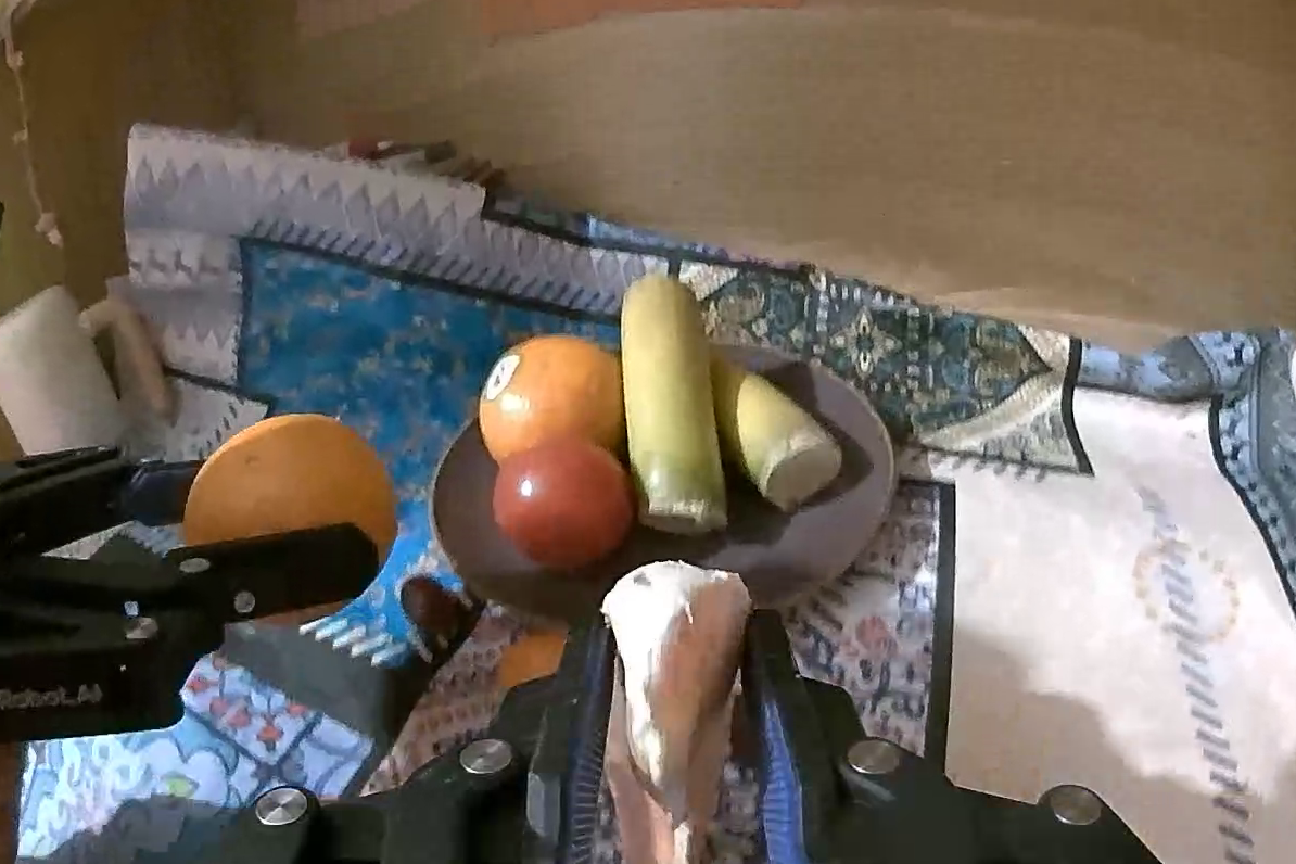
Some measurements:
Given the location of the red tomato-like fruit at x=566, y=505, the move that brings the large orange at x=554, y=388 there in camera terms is 1 cm right, 4 cm down and 4 cm back.
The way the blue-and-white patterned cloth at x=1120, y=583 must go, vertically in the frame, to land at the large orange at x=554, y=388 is up.
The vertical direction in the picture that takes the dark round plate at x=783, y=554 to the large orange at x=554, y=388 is up.
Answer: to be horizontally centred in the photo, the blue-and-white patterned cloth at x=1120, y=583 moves left.
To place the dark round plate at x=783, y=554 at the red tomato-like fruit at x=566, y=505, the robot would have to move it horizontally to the left in the image.
